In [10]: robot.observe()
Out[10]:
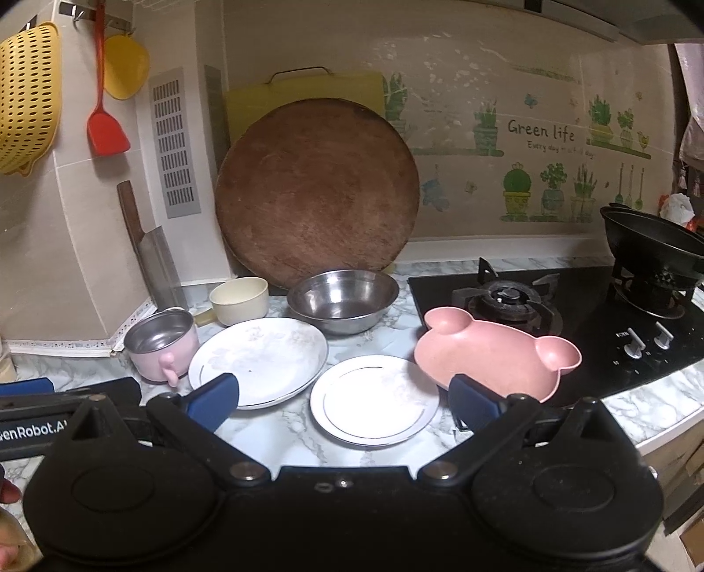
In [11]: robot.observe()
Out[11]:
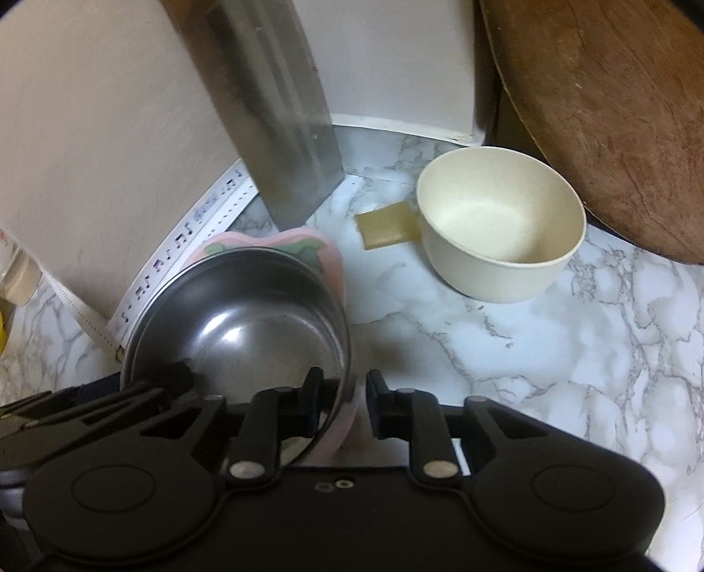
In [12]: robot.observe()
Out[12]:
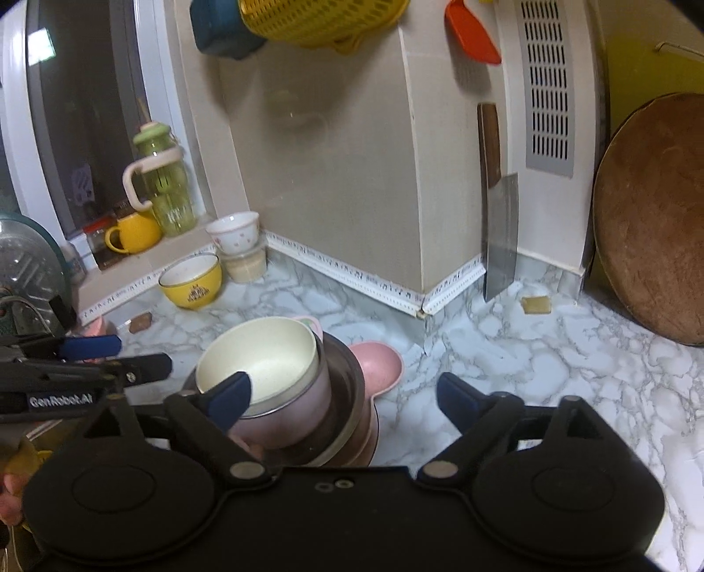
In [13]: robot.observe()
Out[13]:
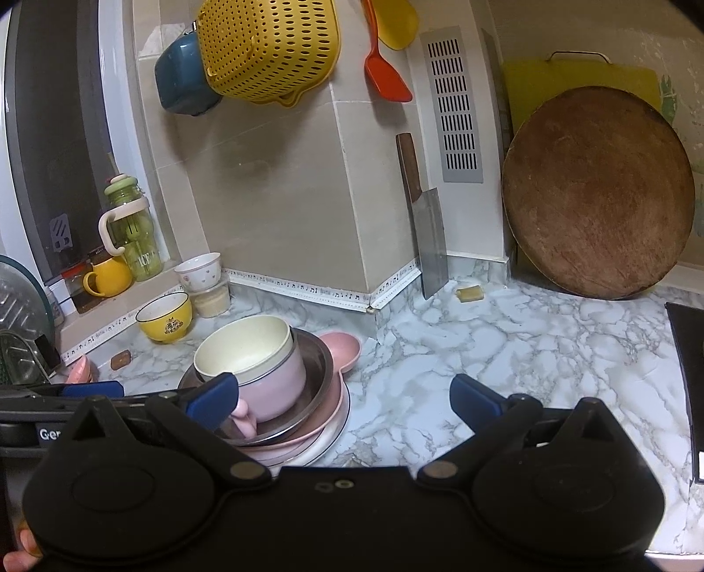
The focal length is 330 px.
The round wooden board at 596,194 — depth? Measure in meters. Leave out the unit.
0.397
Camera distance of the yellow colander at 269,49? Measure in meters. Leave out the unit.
0.281
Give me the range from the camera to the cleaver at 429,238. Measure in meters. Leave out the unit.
0.580
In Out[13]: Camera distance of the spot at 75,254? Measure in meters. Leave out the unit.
0.544
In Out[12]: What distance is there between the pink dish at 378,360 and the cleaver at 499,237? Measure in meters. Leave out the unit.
0.273
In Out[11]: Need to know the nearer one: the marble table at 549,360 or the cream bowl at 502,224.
marble table
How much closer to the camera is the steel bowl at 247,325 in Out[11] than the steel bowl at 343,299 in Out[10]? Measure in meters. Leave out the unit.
0.423
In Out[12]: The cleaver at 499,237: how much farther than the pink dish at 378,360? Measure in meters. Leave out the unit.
0.104
